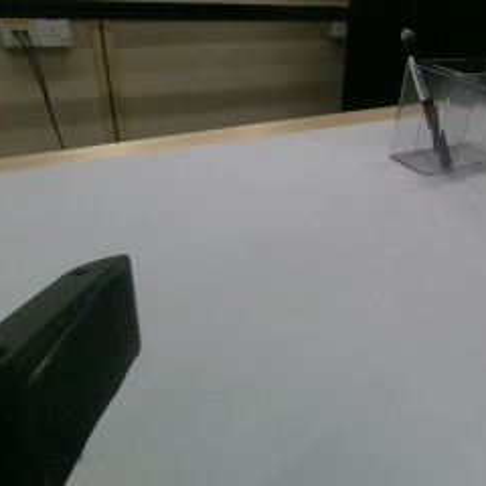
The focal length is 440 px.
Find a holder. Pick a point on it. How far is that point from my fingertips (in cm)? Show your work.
Where the fingertips would meet: pixel (333, 272), depth ≈ 11.4 cm
Holder: pixel (476, 96), depth ≈ 42.5 cm
Ahead = object depth − fingertip depth = 42.5 − 11.4 = 31.1 cm
Right of the fingertips ≈ 16.6 cm
Down from the fingertips ≈ -15.1 cm
Straight-line distance = √(ahead² + right² + down²) = √(31.1² + 16.6² + (-15.1)²) = 38.4 cm
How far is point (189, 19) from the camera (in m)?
1.072
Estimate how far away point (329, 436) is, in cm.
19.4
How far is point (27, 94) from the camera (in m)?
1.258
